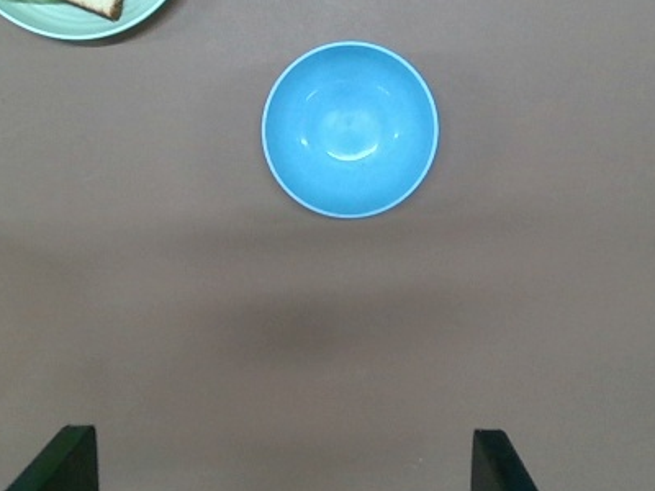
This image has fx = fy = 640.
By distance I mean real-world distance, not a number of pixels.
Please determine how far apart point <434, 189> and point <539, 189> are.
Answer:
0.09 m
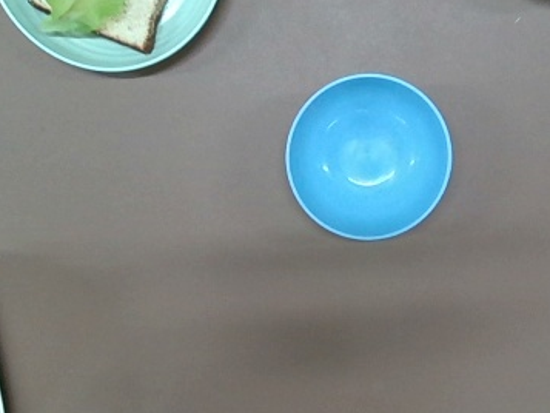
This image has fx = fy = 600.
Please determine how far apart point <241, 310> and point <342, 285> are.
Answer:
0.10 m
